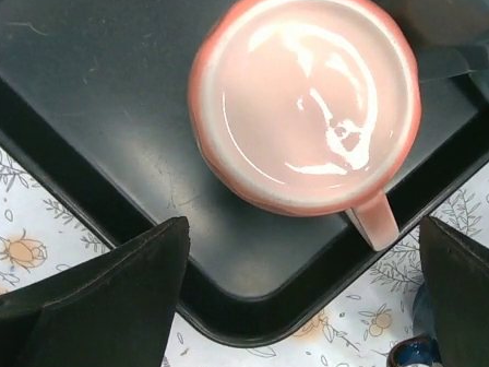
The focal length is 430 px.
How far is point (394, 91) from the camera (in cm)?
14.4
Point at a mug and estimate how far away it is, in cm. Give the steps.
Pixel: (305, 96)
Opposite edges: (188, 86), (417, 128)
Span in pixels = √((417 - 188)² + (128 - 86)²) = 233 px
Actual span ≈ 7.9 cm
Depth = focal length · actual span / span in pixels = 430 · 7.9 / 233 = 14.6 cm
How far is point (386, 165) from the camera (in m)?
0.15
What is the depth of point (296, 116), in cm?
14.2
